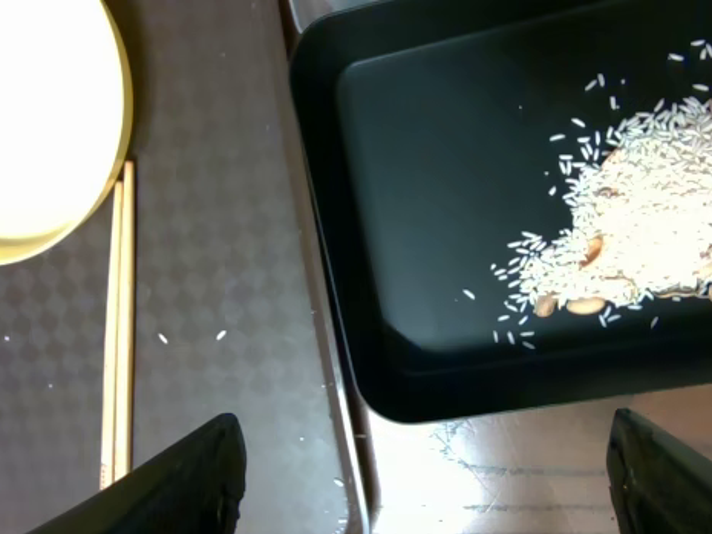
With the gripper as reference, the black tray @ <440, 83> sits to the right.
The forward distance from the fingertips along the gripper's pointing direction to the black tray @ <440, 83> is 0.190 m.
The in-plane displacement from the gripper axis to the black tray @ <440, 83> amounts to 0.011 m right and 0.055 m up.
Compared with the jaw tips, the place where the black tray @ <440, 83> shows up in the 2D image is higher.
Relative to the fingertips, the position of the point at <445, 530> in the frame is lower.
